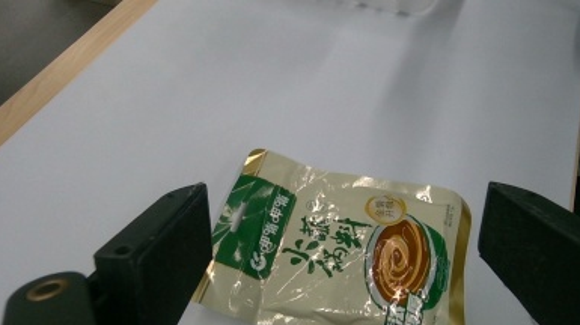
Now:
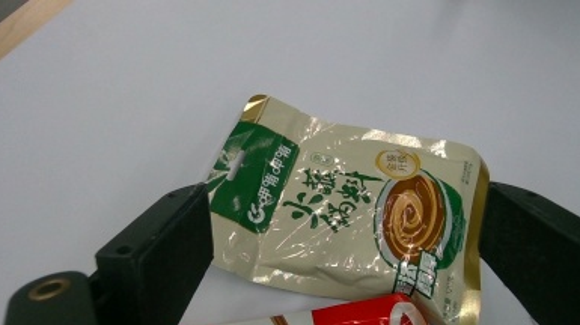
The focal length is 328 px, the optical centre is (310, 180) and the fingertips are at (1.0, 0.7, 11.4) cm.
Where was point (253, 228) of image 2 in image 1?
[256, 275]
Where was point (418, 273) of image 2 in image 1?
[405, 314]
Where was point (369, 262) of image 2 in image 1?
[361, 305]
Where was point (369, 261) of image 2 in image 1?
[361, 304]
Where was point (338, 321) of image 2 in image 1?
out of view
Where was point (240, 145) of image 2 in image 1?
[241, 198]
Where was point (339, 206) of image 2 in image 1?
[333, 252]
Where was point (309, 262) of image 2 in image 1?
[307, 306]
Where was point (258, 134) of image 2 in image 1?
[258, 186]
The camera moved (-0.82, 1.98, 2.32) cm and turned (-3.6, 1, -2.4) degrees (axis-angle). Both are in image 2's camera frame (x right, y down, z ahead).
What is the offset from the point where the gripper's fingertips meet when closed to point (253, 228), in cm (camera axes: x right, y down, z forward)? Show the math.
Same point in image 1: (256, 275)
Lens distortion: small
With the camera's turn undone = (256, 275) rotated by (3.6, -1, 2.4) degrees = (248, 251)
Disparity in y = 251 - 228 = 23 px
Pixels from centre = 251 - 180 = 71 px
Depth = (focal length × move down - pixels from centre × move ahead) / disparity = (328 × 1.98 - 71 × 2.32) / 23 = (649.44 - 164.72) / 23 = 484.72 / 23 = 21.1 cm
Right of the camera = (x - centre x) × depth / focal length = (253 - 310) × 21.1 / 328 = -3.7 cm
Down from the camera = (y - centre y) × depth / focal length = (228 - 180) × 21.1 / 328 = 3.1 cm
From the fingertips = (right, down, depth) - fingertips = (-3.7, 3.1, 21.1) - (1.0, 0.7, 11.4) = (-4.7, 2.4, 9.7) cm
Between the fingers? no
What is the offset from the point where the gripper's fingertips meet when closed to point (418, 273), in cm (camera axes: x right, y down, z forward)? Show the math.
Same point in image 1: (405, 314)
Lens distortion: small
With the camera's turn undone = (405, 314) rotated by (3.6, -1, 2.4) degrees = (392, 294)
Disparity in x = 392 - 418 = -26 px
Pixels from centre = 392 - 310 = 82 px
Depth = (focal length × move right - pixels from centre × move ahead) / disparity = (328 × (-0.82) - 82 × 2.32) / (-26) = (-268.96 - 190.24) / (-26) = -459.2 / (-26) = 17.7 cm
Right of the camera = (x - centre x) × depth / focal length = (418 - 310) × 17.7 / 328 = 5.8 cm
Down from the camera = (y - centre y) × depth / focal length = (273 - 180) × 17.7 / 328 = 5.0 cm
From the fingertips = (right, down, depth) - fingertips = (5.8, 5.0, 17.7) - (1.0, 0.7, 11.4) = (4.8, 4.3, 6.3) cm
Between the fingers? no
